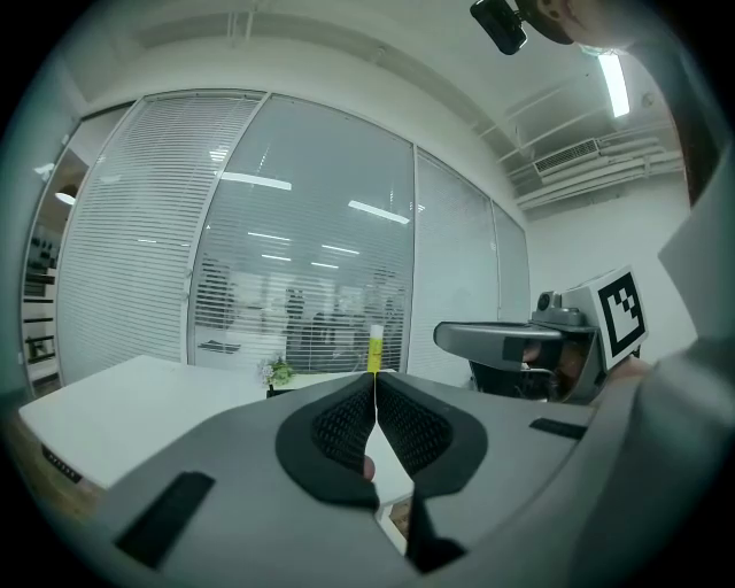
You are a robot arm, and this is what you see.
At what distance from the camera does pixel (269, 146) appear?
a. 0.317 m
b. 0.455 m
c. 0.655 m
c
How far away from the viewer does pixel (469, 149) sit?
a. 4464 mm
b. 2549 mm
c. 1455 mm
c
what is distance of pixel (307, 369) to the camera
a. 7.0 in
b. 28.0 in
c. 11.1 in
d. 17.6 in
b
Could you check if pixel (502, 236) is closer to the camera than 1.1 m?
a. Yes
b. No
b
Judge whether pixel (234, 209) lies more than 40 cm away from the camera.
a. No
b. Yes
b
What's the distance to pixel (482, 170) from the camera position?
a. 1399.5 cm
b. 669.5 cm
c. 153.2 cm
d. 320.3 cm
c
